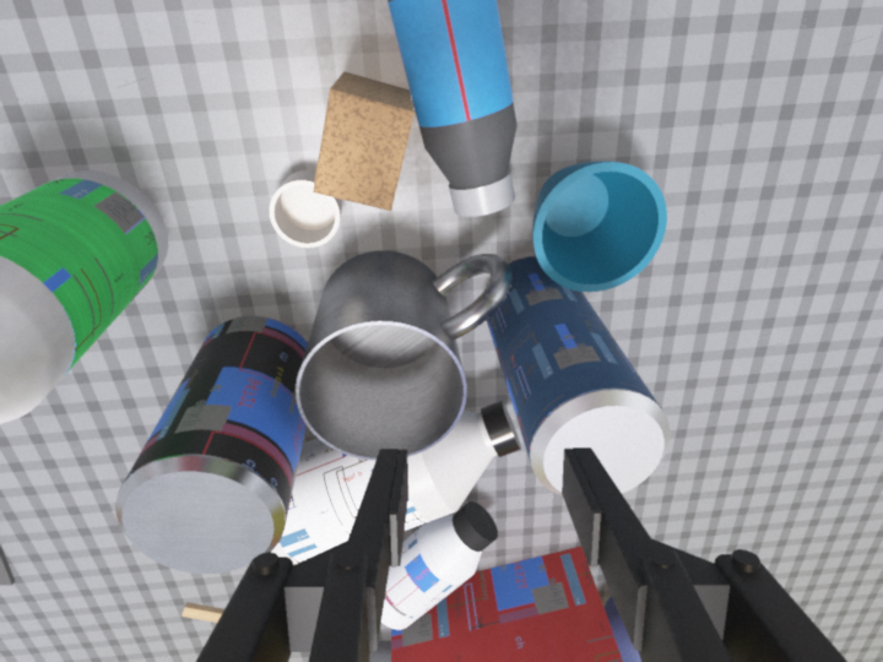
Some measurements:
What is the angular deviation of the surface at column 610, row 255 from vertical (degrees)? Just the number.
14

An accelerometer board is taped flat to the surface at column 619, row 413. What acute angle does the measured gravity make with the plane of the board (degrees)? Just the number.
90

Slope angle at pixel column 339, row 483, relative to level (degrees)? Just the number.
46

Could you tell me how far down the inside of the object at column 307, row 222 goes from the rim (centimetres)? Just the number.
1.9

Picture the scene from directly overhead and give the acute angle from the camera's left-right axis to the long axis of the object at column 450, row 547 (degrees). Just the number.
48

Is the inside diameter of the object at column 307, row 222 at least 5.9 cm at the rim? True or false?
False.

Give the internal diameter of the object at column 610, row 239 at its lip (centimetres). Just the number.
5.4

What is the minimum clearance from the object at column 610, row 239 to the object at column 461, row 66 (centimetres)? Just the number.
1.1

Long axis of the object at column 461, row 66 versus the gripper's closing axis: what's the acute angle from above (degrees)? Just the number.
77

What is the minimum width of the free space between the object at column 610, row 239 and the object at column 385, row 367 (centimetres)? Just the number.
1.3

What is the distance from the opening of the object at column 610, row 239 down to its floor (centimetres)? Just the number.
4.0

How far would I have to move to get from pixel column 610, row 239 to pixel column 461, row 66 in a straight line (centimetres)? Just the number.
11.9

